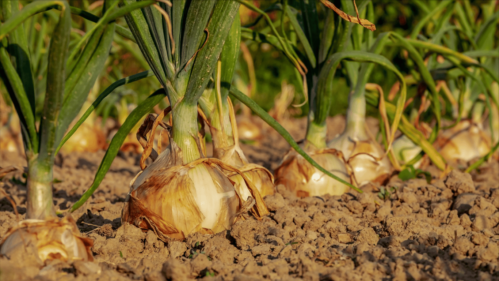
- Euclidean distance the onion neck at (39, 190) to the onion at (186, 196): 10.9cm
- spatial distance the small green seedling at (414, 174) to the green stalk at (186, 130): 32.2cm
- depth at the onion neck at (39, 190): 45.0cm
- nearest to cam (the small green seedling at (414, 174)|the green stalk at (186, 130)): the green stalk
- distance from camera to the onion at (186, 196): 50.3cm
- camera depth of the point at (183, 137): 52.8cm
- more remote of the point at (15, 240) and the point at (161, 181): the point at (161, 181)
